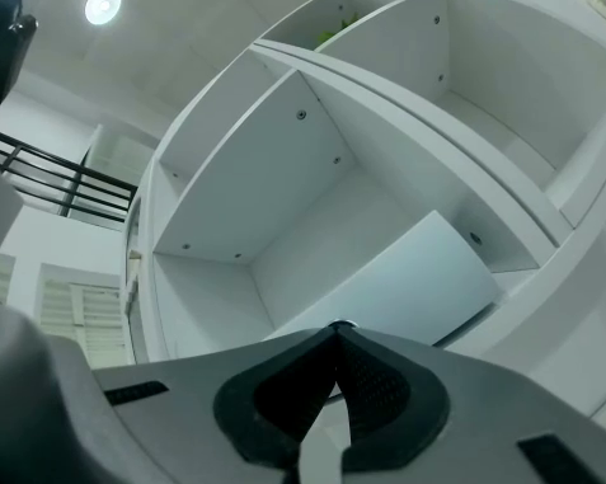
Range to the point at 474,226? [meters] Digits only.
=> 0.107
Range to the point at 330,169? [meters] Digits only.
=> 0.362
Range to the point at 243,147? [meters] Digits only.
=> 0.259
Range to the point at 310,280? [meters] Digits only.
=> 0.401
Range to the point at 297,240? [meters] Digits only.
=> 0.435
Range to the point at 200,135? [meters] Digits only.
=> 0.465
